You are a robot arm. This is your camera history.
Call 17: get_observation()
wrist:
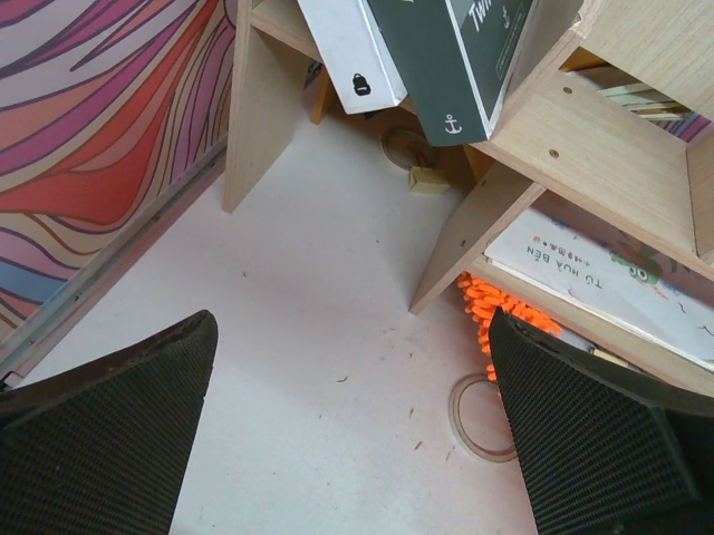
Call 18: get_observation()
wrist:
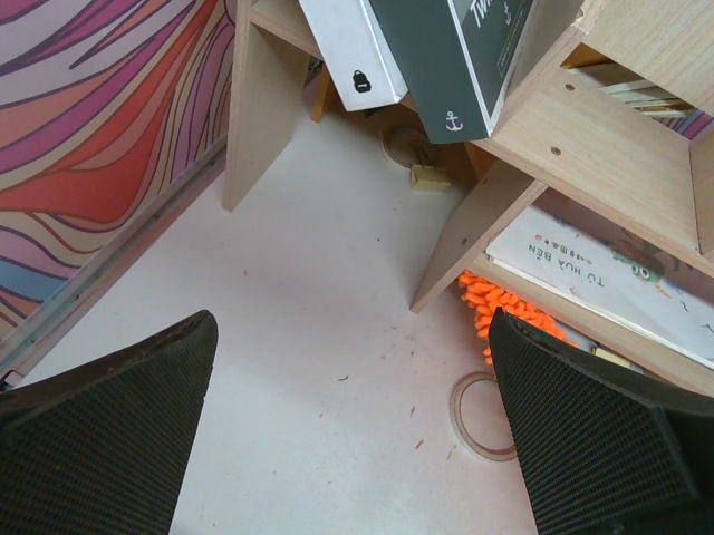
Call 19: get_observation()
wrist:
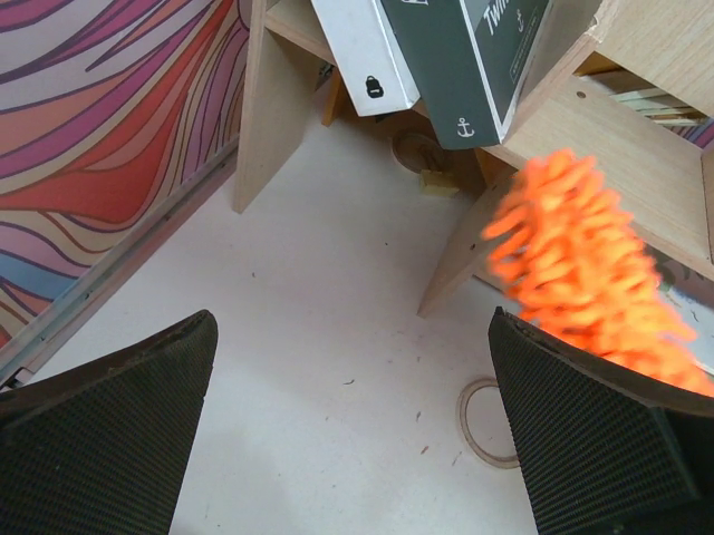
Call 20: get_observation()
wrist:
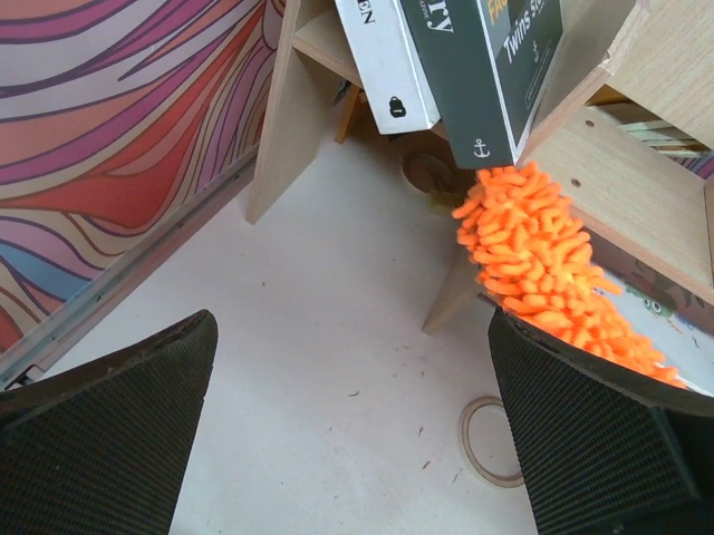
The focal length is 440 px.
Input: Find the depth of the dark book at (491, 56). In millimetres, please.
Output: Maybe 233 mm.
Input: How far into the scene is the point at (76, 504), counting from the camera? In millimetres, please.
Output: Estimated at 76 mm.
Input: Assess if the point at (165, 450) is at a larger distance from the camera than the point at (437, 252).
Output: No.
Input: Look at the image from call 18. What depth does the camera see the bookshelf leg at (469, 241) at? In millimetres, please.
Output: I'd say 424 mm.
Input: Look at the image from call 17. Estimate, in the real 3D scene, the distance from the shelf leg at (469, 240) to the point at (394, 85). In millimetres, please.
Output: Roughly 209 mm in a straight line.
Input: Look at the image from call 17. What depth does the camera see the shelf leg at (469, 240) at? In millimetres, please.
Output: That's 423 mm.
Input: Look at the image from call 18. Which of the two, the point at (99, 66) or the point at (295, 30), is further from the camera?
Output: The point at (99, 66), I'd say.
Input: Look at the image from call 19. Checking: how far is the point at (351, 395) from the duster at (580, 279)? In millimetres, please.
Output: Approximately 295 mm.
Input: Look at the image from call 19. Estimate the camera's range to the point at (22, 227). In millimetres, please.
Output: The point at (22, 227) sits about 364 mm away.
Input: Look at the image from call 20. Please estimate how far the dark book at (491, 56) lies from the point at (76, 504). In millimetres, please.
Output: That's roughly 252 mm.
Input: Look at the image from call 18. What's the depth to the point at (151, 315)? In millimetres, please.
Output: It's about 429 mm away.
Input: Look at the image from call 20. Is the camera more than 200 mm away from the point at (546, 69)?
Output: Yes.
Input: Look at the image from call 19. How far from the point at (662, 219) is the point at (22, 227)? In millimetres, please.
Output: Estimated: 508 mm.
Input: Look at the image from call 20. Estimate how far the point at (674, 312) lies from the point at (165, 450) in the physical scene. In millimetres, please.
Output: 524 mm or so.
